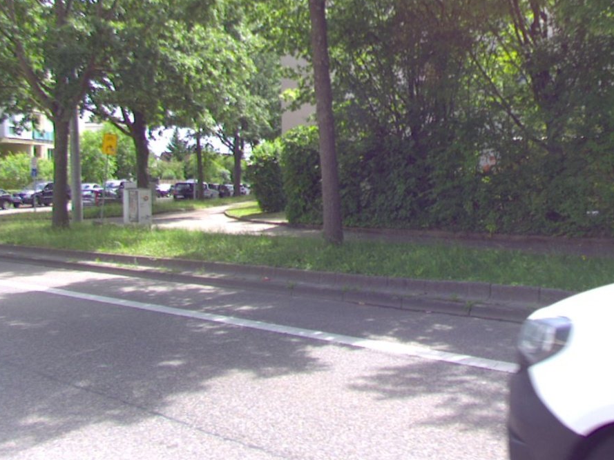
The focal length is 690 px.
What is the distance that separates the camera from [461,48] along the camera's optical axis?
522 inches

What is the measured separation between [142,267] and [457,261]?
632cm

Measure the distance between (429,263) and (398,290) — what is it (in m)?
0.88

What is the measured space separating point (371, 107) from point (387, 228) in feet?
12.5

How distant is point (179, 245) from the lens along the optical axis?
15.1 m

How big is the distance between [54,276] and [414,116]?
8412 mm

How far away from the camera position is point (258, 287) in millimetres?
10326

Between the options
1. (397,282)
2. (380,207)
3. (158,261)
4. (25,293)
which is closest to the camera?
(397,282)

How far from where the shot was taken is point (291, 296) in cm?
983

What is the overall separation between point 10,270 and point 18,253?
5.12ft

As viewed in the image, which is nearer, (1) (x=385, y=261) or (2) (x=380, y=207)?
(1) (x=385, y=261)

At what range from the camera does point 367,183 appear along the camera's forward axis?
18.0m

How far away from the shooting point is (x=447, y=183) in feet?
49.0

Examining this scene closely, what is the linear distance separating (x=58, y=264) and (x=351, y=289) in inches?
336

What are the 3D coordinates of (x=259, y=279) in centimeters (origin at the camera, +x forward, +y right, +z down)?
(1099, -71, 74)

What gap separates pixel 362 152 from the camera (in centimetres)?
1674

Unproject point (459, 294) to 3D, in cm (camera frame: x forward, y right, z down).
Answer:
(822, 185, 77)

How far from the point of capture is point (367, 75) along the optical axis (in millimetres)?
20088

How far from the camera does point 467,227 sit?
47.5 feet

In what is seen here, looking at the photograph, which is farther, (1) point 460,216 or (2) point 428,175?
(2) point 428,175

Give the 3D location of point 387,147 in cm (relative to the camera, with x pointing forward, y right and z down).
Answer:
(1668, 198, -194)

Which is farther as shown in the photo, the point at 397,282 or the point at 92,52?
the point at 92,52

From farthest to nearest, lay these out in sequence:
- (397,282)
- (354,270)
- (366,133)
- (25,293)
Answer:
(366,133)
(25,293)
(354,270)
(397,282)
